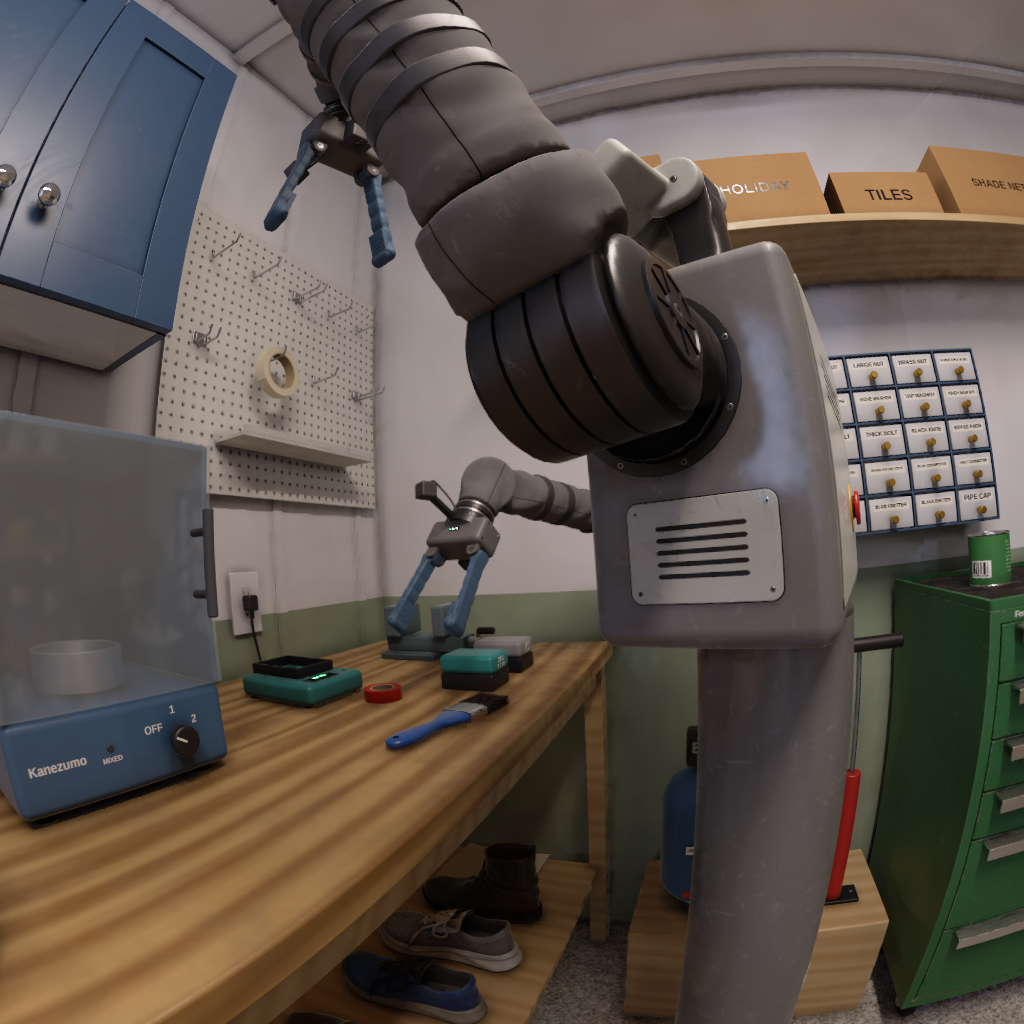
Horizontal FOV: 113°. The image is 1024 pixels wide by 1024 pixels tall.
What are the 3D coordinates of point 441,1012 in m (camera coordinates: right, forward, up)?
(-0.121, 0.593, -0.857)

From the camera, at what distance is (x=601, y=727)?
3.659 feet

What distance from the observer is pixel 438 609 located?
109.0 cm

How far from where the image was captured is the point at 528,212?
0.207m

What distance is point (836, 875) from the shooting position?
28.97 inches

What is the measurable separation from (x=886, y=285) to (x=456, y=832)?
4.769 feet

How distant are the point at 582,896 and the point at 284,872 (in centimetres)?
99.1

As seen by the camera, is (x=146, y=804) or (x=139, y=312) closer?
(x=146, y=804)

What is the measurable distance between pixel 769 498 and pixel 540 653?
0.879 metres

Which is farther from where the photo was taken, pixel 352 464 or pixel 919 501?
pixel 352 464

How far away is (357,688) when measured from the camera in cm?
82.5

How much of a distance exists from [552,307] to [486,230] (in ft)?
0.156

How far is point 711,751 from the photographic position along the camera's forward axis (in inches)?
15.77

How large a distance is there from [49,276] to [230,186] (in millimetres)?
714

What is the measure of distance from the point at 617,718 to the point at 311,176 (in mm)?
1709

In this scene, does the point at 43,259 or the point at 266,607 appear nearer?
the point at 43,259

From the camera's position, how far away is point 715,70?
1.038 metres

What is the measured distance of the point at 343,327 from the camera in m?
1.330

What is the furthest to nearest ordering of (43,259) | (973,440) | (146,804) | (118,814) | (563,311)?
(973,440) → (43,259) → (146,804) → (118,814) → (563,311)

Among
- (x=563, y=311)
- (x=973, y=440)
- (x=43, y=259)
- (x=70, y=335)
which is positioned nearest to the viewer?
(x=563, y=311)

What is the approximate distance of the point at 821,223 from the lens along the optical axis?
80.3cm

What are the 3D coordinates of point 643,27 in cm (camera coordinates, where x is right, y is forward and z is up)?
(35.1, 93.2, 129.3)

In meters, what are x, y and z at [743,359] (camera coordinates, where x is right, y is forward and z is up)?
(0.148, 0.302, 0.098)
